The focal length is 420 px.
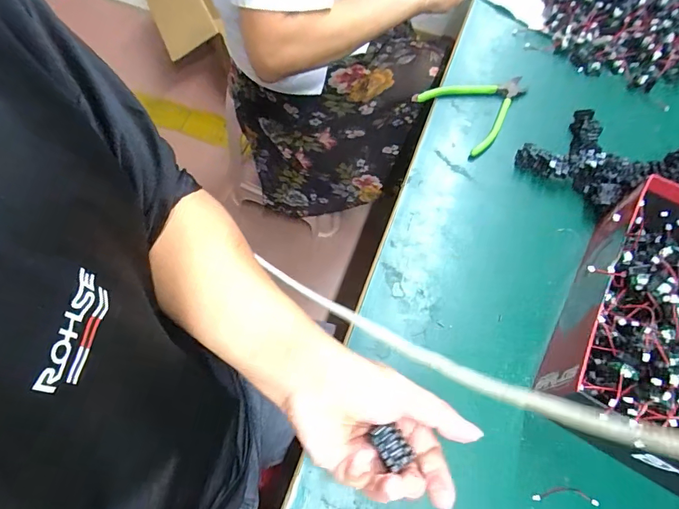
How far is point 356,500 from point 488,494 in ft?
0.360

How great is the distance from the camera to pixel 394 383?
12.01 inches

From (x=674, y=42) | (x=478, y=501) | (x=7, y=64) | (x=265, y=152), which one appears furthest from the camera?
(x=265, y=152)

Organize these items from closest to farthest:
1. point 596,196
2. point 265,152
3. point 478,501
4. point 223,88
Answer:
point 478,501
point 596,196
point 265,152
point 223,88

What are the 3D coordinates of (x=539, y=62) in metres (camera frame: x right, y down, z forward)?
(0.276, -0.264, 0.581)

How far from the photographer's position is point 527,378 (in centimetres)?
39.9

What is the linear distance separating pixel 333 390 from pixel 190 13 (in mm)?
1563

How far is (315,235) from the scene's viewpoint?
123.1 cm

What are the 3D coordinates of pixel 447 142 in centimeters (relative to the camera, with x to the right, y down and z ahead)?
(13.3, -13.9, 52.2)

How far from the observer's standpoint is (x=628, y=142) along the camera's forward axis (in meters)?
0.523

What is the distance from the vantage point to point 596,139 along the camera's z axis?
498mm

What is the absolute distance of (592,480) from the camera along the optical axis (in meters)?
0.358

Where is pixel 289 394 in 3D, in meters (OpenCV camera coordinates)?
(-0.035, 0.100, 0.300)

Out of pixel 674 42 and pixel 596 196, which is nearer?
pixel 596 196

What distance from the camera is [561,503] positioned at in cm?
35.2

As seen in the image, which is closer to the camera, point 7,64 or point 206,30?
point 7,64

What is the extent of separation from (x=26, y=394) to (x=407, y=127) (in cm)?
78.4

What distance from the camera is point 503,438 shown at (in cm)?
36.9

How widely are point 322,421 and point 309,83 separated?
2.097ft

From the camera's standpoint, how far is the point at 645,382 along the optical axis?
325 mm

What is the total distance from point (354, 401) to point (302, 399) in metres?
0.037

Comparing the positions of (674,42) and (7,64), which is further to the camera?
(674,42)

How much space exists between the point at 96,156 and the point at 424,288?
0.314 meters
